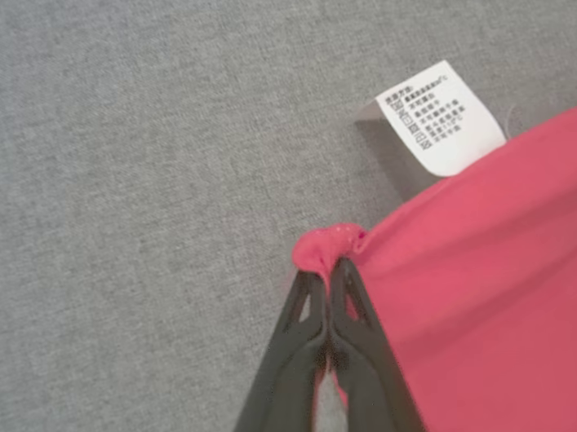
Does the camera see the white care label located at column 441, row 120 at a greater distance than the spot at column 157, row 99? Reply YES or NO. NO
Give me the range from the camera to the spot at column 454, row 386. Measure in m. 0.15 meters from the camera.
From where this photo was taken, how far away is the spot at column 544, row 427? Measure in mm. About 147 millimeters.
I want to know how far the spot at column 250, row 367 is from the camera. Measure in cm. Estimated at 14 centimeters.
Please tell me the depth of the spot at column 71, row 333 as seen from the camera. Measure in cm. Somewhere near 14 centimeters.
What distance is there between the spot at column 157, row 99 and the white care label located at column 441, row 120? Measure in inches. ~4 inches
